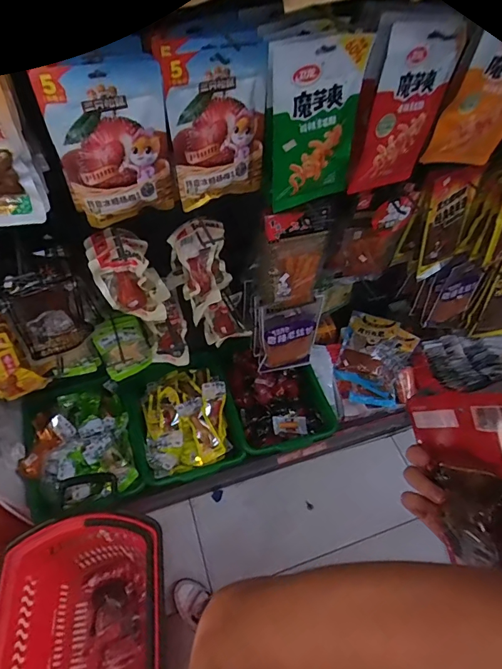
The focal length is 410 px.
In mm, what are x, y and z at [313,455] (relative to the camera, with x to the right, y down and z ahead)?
(199, 384, 1299)

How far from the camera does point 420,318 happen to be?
1.172 m

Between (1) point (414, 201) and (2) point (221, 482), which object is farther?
(2) point (221, 482)

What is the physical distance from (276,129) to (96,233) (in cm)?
35.6

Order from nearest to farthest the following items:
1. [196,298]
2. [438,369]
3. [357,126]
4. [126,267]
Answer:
[357,126], [126,267], [196,298], [438,369]

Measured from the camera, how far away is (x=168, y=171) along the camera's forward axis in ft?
2.040

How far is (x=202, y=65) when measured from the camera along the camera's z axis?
53.2cm

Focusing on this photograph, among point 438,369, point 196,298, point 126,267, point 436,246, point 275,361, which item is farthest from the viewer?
point 438,369

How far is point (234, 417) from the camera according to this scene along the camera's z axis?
1.248 m

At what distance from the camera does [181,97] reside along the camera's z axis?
543mm

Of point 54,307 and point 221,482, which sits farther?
point 221,482

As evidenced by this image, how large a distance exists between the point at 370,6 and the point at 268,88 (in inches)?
7.90

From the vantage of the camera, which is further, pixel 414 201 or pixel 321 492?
pixel 321 492

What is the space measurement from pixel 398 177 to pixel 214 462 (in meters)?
0.861

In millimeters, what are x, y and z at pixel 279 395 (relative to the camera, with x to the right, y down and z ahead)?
(93, 199, 1336)

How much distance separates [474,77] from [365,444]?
0.941 meters

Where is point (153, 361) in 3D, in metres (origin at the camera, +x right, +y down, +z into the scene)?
(-0.252, 0.068, 1.053)

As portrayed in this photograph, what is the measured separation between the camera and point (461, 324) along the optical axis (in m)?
1.211

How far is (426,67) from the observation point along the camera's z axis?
0.633 meters

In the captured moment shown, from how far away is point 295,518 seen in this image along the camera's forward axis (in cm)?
132.9

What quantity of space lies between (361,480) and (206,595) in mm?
558

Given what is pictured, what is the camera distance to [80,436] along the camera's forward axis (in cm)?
119.3

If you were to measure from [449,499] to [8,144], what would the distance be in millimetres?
631
